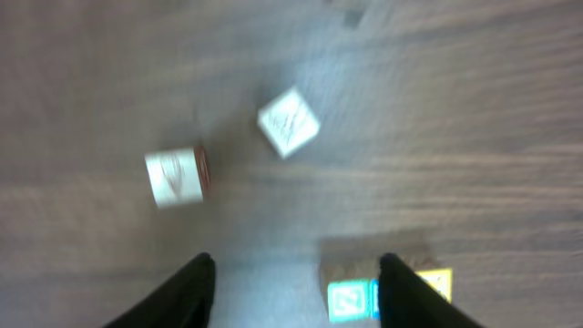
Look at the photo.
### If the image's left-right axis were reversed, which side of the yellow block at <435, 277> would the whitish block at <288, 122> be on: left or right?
right

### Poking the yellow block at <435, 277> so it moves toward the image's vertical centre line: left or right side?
right

